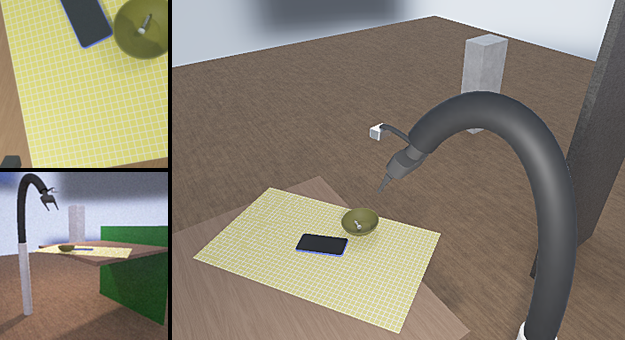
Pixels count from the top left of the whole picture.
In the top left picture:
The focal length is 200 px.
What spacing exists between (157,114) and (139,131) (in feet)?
0.173

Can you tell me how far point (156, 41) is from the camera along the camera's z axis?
15.76 inches

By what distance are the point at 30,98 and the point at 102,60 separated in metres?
0.188

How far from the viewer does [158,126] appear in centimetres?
39.5

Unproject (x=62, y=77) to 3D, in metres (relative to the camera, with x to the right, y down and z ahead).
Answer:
(-0.048, -0.014, 0.444)

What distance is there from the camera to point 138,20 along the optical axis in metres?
0.410

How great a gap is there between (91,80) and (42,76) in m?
0.114

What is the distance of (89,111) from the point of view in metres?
0.427

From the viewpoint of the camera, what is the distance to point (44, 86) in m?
0.452

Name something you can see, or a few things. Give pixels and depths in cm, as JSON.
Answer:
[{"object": "bowl", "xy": [155, 28], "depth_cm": 40.3}, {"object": "bolt", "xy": [142, 29], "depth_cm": 39.4}, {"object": "phone", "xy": [87, 20], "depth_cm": 43.0}]

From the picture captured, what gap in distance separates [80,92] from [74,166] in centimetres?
16.3

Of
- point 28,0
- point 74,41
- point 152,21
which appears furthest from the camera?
point 28,0

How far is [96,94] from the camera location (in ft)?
1.398

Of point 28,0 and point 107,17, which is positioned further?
point 28,0

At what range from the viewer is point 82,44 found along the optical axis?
429 mm

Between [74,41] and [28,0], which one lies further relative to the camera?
[28,0]

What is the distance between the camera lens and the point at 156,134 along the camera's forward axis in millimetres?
396

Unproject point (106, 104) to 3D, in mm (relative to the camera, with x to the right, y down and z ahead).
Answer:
(49, 44, 420)
